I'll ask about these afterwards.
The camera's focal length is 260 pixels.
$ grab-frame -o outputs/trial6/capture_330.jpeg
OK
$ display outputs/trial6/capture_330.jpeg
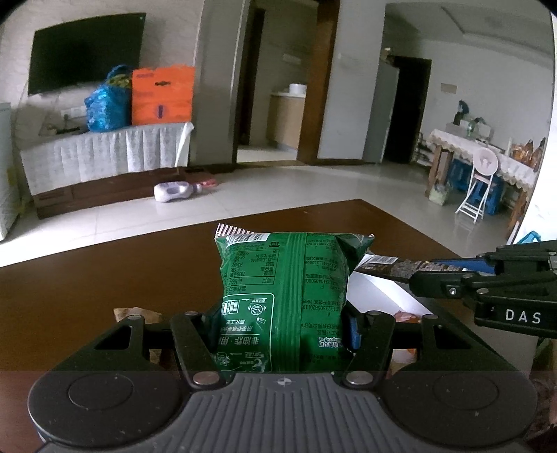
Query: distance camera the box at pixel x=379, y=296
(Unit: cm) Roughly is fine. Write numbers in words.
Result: thirty-three centimetres
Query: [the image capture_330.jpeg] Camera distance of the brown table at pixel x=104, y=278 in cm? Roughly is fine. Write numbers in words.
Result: twenty-eight centimetres
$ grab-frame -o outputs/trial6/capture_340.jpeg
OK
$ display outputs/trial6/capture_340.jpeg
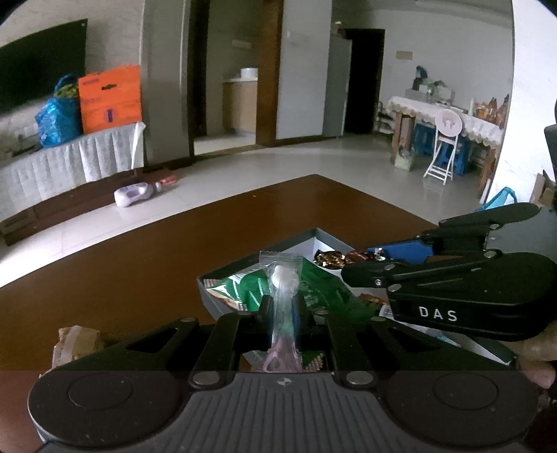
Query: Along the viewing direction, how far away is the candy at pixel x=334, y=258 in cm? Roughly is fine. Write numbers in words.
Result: eighteen centimetres
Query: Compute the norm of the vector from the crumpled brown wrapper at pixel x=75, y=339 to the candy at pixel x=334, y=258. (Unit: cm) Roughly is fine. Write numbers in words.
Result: twenty-three centimetres
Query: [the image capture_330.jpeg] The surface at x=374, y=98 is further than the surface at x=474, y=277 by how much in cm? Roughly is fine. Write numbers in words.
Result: two hundred seventy-six centimetres
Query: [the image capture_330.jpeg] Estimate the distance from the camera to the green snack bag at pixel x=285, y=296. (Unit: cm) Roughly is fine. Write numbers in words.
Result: eleven centimetres
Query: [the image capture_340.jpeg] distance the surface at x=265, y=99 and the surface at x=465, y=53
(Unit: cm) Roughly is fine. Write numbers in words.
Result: three hundred twenty-five centimetres
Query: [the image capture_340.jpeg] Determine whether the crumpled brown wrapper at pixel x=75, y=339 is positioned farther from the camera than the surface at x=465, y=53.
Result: no
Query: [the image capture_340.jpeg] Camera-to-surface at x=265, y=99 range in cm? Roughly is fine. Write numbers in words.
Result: two hundred forty-seven centimetres
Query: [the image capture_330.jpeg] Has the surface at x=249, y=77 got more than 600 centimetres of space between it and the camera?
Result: no
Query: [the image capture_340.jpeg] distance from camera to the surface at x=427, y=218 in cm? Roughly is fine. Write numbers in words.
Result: one hundred fifty-four centimetres
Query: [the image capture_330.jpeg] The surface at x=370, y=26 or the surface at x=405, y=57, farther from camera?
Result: the surface at x=405, y=57
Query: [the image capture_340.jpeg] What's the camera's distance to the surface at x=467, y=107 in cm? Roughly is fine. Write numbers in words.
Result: two hundred eighty-one centimetres
